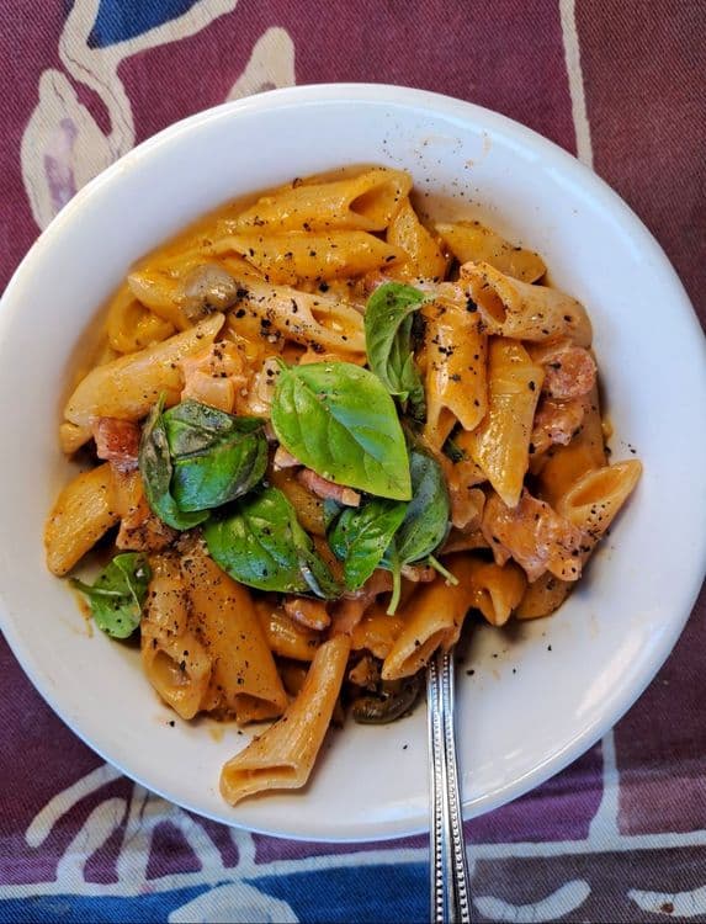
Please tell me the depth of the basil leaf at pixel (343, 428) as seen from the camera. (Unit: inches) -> 14.5 inches
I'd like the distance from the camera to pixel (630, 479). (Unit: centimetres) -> 40.2 centimetres
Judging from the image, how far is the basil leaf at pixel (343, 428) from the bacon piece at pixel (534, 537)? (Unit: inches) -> 2.8 inches
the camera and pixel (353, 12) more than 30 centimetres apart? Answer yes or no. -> Yes
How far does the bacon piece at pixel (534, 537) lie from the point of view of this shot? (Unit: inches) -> 15.6 inches
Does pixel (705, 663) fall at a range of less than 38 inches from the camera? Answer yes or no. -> Yes
